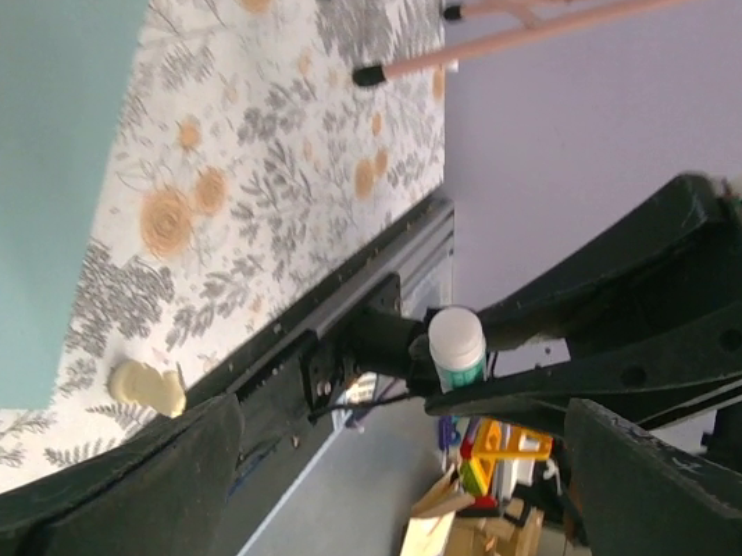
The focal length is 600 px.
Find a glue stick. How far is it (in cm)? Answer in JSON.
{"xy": [459, 348], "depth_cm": 20.0}
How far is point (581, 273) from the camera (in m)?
0.221
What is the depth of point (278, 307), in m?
0.475
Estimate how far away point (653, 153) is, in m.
0.718
